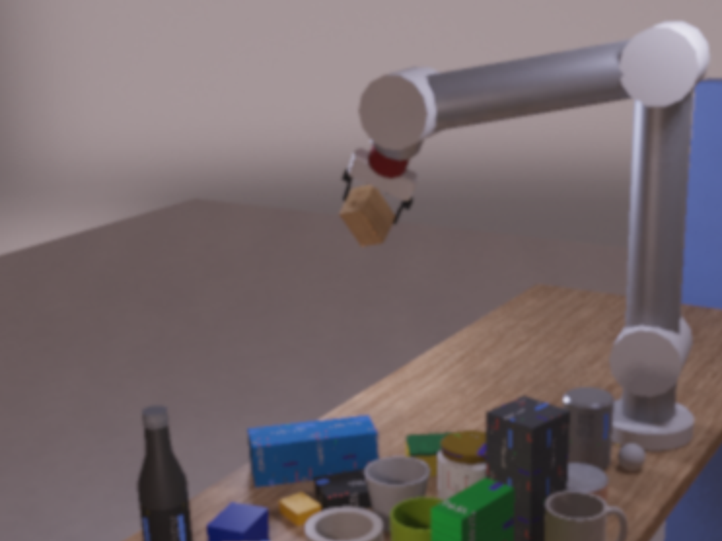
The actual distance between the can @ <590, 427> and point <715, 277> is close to 1.04 metres.
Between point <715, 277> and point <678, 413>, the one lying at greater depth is point <715, 277>.
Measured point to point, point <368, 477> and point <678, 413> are 0.56 metres apart.
